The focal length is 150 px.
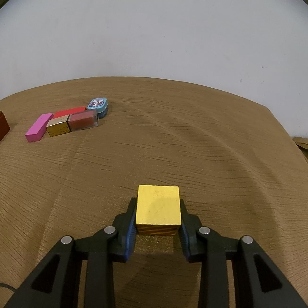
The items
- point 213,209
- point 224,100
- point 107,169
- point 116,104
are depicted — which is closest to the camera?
point 213,209

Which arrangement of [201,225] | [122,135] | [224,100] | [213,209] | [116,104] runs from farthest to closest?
[224,100], [116,104], [122,135], [213,209], [201,225]

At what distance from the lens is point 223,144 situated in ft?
0.636

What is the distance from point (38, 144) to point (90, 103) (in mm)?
106

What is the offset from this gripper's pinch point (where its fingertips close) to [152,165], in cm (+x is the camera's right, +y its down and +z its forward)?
(-0.6, -3.1, 3.1)

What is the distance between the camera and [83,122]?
186 millimetres

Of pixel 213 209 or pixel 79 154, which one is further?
pixel 79 154

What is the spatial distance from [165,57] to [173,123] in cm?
22.5

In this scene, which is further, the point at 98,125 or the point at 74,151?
the point at 98,125

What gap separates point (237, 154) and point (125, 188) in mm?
155

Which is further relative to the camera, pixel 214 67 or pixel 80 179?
pixel 214 67

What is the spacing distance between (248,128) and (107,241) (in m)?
0.288

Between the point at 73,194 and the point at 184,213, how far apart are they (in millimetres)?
106

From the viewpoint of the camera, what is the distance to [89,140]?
179 millimetres

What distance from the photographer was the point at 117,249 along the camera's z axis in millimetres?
62

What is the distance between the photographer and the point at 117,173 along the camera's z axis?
14.7 cm

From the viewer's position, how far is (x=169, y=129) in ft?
0.684

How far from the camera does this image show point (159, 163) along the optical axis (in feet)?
0.528

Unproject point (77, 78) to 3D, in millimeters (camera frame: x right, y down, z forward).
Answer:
(-242, -242, 367)

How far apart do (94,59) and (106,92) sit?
149mm

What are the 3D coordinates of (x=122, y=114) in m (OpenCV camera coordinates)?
(-0.052, -0.066, 0.231)

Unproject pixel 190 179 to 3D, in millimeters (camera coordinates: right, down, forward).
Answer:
(39, 27, 148)

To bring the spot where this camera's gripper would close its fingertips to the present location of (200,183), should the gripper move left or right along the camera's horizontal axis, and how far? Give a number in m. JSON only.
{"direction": "right", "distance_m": 0.045}

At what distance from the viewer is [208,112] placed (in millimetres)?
259

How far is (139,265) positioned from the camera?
86 millimetres

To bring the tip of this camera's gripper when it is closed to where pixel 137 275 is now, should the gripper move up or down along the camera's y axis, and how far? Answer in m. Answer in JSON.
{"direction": "down", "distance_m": 0.047}

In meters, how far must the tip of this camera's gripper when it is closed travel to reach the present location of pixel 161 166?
0.044
